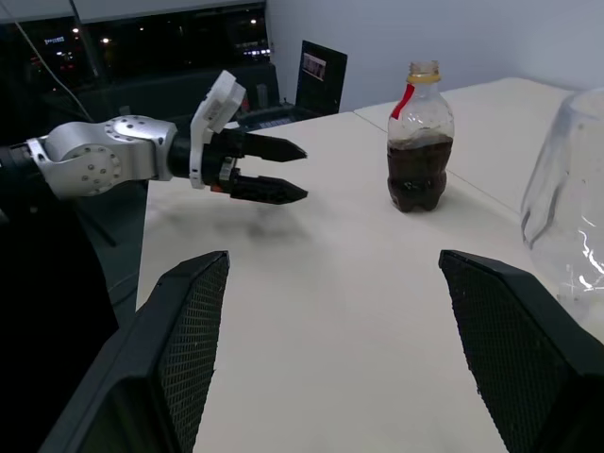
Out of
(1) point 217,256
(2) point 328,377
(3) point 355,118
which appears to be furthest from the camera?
(3) point 355,118

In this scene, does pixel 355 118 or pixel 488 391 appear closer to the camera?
pixel 488 391

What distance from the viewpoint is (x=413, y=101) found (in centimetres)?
35.5

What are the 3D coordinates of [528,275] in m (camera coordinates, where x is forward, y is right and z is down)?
(0.076, 0.048, 0.010)

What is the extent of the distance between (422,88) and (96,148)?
312 millimetres

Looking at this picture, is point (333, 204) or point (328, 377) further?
point (333, 204)

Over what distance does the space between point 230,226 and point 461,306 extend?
14.14 inches

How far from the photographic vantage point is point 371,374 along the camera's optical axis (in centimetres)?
25.4

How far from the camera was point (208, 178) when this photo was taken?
379mm

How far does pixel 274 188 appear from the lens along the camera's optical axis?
1.270 feet

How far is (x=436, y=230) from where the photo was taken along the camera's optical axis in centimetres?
37.9

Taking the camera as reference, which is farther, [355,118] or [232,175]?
[355,118]

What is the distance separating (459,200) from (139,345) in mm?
415

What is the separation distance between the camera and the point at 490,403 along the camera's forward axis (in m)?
0.077

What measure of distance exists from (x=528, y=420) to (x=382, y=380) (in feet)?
0.646

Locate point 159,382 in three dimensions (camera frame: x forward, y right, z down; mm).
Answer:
(58, -22, 24)

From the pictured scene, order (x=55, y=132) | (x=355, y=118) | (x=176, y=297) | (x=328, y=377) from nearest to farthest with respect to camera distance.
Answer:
(x=176, y=297), (x=328, y=377), (x=55, y=132), (x=355, y=118)

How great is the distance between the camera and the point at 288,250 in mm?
380

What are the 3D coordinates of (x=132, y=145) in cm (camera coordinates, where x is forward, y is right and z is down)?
(36.7, -16.3, -8.1)

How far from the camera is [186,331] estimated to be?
0.069 m

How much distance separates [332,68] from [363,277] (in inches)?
34.40

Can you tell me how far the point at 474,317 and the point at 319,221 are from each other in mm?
332

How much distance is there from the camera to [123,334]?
6.3 cm
